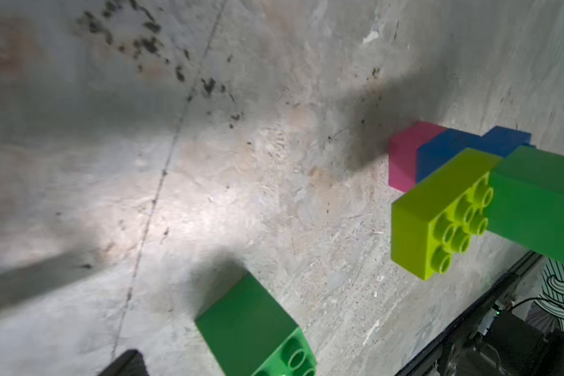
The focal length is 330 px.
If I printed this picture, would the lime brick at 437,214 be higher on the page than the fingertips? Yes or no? yes
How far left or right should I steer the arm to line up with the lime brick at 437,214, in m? 0.055 metres to the right
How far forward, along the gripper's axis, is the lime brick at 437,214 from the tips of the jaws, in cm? about 4.8 centimetres
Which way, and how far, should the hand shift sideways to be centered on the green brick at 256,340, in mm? 18 millimetres to the left
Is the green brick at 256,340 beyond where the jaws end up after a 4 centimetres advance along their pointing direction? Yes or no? no
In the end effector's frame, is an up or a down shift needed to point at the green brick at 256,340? down
